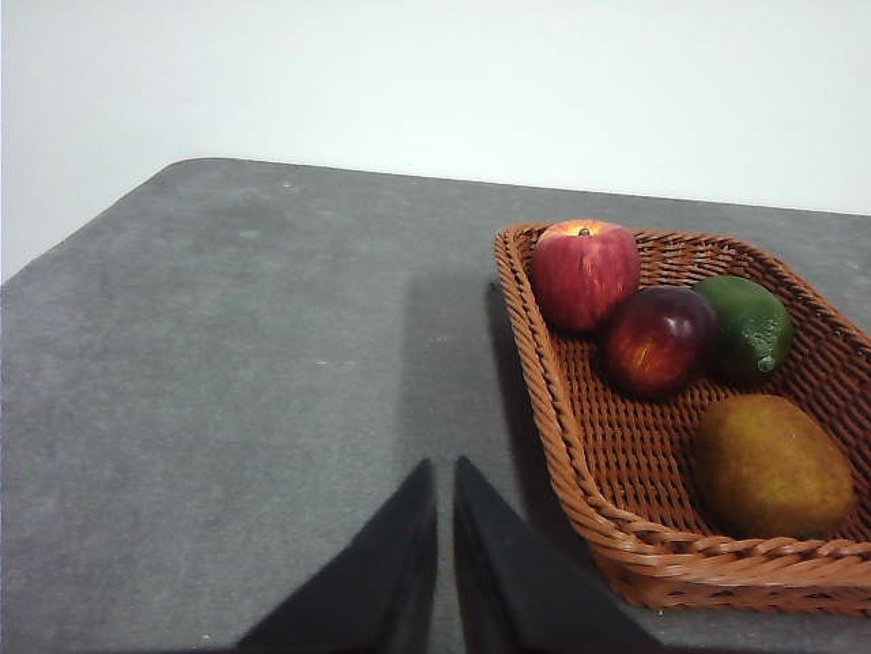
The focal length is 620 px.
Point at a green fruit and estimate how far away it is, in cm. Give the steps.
Position in the image: (754, 326)
Edges: (734, 276), (762, 381)
Apparent size = sqrt((762 - 734)^2 + (381 - 276)^2) = 109 px
Actual size: about 6.7 cm
Depth = focal length * actual size / apparent size = 620 * 6.7 / 109 = 38.1 cm
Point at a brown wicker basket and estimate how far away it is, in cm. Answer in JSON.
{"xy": [615, 448], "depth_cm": 31.7}
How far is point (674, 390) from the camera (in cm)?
34.1
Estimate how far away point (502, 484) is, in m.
0.300
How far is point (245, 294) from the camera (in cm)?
44.2
